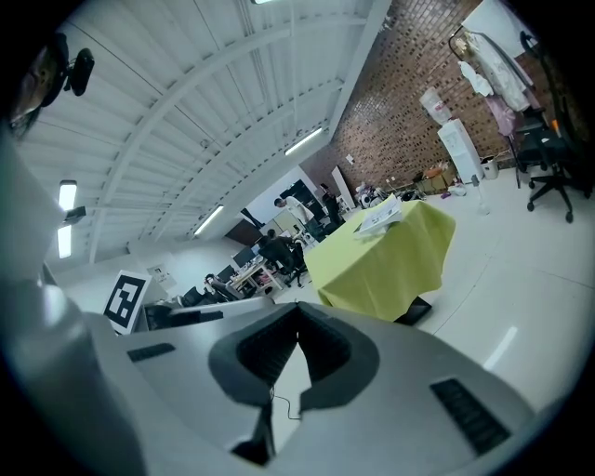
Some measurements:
How far off is the books at column 381, row 218 from whoever took this picture? Reply in plain English.

The camera's distance to the books at column 381, row 218 comes out to 1.8 feet.

i need the depth for point column 310, row 120
Reply in plain English.

Looking through the camera, point column 310, row 120 is about 10.5 feet away.

Need depth of point column 387, row 209 from the camera. Reply in plain English.

The image puts point column 387, row 209 at a depth of 1.8 feet.

Estimate the distance that separates the books at column 381, row 218 and point column 257, row 215. Reply in plain English.

The real-world distance between the books at column 381, row 218 and point column 257, row 215 is approximately 16.8 feet.

For this image, determine the depth of point column 282, row 135. Reply in plain English.

From the viewpoint of this photo, point column 282, row 135 is 10.3 feet away.

Is it point column 351, row 161 or point column 257, row 215 that's farther from the camera? Reply in plain English.

From the camera's viewpoint, the farther of point column 351, row 161 and point column 257, row 215 is point column 257, row 215.

For this image, determine the depth of point column 363, row 166. Reply in plain English.

The image puts point column 363, row 166 at a depth of 12.5 feet.

depth from camera for point column 396, row 251
Reply in plain English.

The camera is separated from point column 396, row 251 by 1.8 feet.

